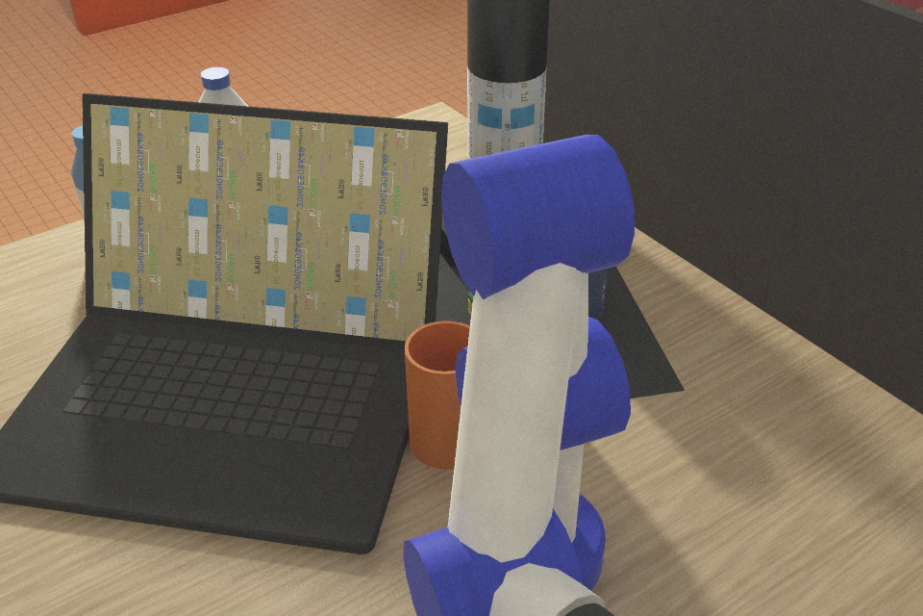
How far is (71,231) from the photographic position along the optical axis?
116.1 cm

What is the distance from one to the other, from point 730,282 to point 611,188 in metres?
0.774

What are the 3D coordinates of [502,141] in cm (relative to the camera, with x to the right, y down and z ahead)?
(4.6, -18.7, 114.7)

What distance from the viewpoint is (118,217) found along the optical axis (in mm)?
992

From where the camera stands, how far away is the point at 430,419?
83.7 centimetres

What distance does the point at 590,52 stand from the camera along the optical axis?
1.384 meters

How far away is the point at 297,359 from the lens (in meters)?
0.963

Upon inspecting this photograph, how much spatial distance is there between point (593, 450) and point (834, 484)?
0.658 feet

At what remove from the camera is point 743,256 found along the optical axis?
128.4 cm

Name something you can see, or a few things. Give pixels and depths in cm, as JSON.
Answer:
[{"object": "laptop", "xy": [238, 322], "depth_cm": 99.6}]

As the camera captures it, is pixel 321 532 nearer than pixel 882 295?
Yes

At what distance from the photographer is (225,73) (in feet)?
3.661

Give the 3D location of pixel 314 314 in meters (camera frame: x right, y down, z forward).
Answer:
(-0.141, 0.006, 0.981)

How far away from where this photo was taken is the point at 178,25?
3680mm

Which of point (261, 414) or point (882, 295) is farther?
point (882, 295)

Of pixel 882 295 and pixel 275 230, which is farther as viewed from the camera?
pixel 882 295

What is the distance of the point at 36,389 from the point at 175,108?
0.289m

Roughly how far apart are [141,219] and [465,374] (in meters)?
0.491
